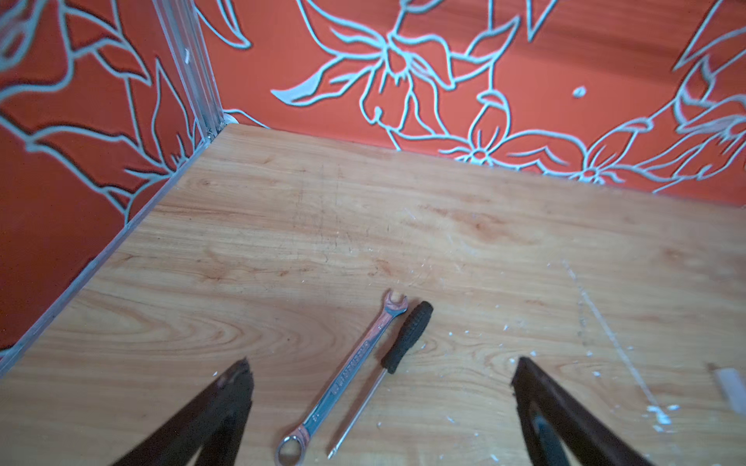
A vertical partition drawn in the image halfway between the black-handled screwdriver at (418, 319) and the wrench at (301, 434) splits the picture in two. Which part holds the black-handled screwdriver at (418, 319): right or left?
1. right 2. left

1

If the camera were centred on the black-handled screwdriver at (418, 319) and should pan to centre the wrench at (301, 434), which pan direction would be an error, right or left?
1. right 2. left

1

